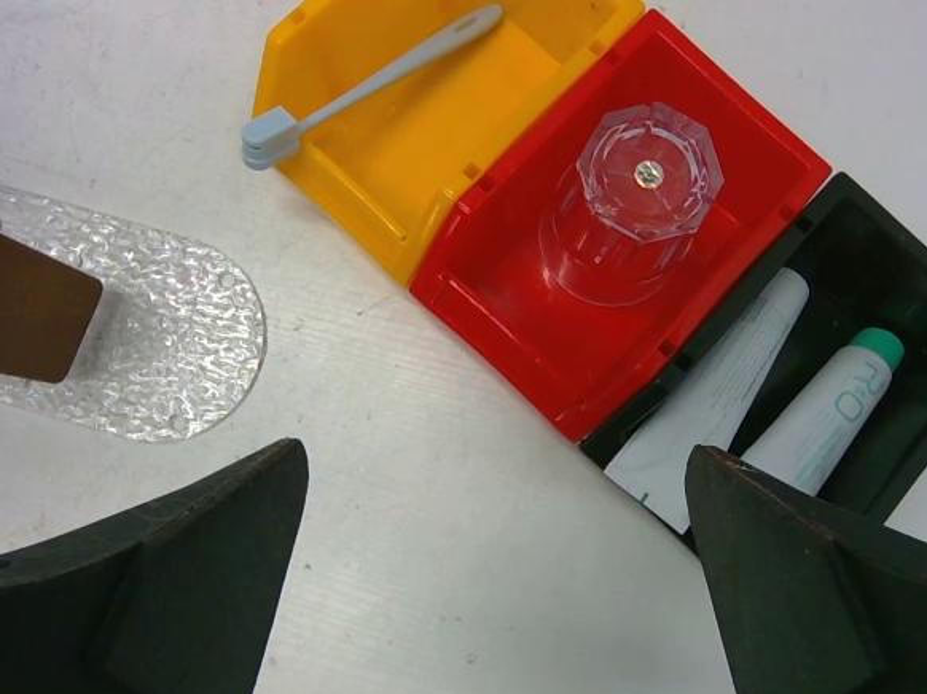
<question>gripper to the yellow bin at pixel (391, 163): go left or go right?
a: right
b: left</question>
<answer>b</answer>
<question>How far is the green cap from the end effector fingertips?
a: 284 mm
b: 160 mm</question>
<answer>a</answer>
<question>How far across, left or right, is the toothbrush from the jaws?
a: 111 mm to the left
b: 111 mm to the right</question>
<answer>a</answer>
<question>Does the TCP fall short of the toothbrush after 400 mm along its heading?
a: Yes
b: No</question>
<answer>b</answer>
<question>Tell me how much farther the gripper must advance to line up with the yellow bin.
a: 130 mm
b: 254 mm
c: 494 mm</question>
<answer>b</answer>
